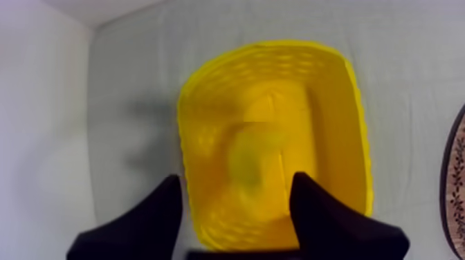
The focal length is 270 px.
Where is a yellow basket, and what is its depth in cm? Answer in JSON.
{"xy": [270, 97], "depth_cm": 36.3}
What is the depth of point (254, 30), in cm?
37.9
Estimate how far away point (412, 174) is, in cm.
31.7
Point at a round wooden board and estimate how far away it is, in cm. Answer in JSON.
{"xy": [452, 171], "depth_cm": 28.9}
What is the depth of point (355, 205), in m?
0.253
